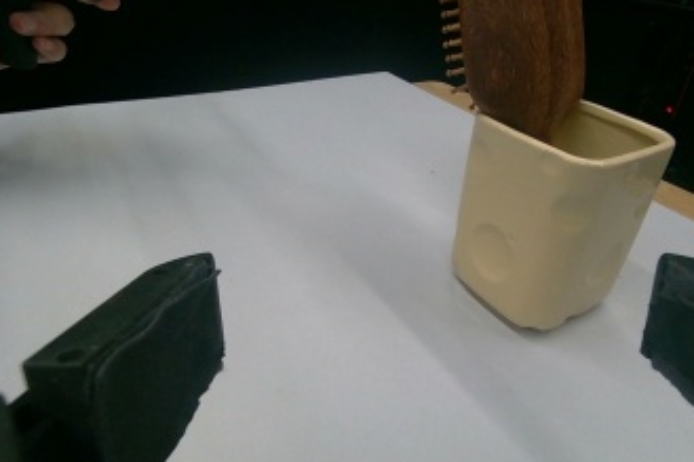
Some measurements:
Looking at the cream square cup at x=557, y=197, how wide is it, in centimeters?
about 9.8 cm
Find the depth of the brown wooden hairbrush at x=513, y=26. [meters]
about 0.211 m
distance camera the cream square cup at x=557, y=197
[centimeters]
about 21.0 cm
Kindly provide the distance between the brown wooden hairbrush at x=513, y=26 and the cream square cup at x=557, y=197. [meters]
about 0.082 m
